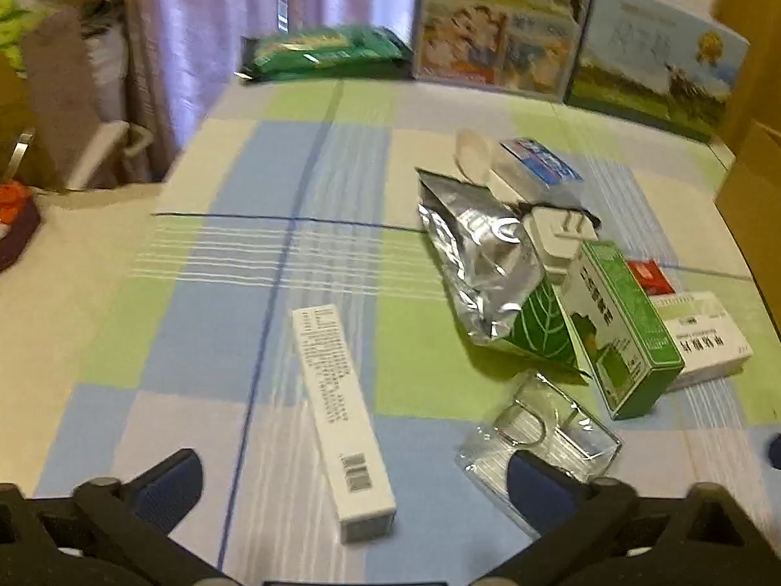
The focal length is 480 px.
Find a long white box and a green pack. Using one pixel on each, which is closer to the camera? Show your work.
Long white box: pixel (344, 416), depth ≈ 23.3 cm
Green pack: pixel (321, 51), depth ≈ 52.8 cm
Compare the depths: 23.3 < 52.8
Closer to the camera: long white box
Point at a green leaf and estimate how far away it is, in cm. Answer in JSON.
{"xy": [543, 325], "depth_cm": 29.0}
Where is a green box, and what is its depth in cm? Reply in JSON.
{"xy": [624, 325], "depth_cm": 26.4}
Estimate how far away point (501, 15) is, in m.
0.48
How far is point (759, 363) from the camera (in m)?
0.32
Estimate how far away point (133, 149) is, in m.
1.31
